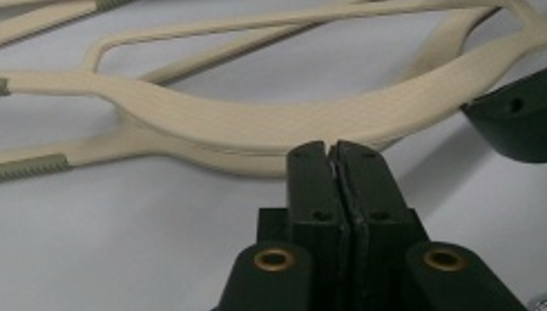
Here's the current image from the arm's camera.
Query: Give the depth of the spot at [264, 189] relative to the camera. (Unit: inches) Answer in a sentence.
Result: The spot at [264, 189] lies at roughly 6.9 in from the camera.
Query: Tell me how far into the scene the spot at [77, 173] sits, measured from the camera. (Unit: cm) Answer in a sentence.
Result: The depth of the spot at [77, 173] is 18.7 cm.
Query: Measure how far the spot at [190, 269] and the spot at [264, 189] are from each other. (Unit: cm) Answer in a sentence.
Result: Going straight from the spot at [190, 269] to the spot at [264, 189] covers 3.8 cm.
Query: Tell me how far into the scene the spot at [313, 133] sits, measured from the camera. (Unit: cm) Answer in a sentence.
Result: In this image, the depth of the spot at [313, 133] is roughly 11.8 cm.
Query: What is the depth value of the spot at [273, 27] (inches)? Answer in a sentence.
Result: The spot at [273, 27] sits 8.1 in from the camera.
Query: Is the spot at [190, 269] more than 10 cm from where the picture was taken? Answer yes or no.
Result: yes
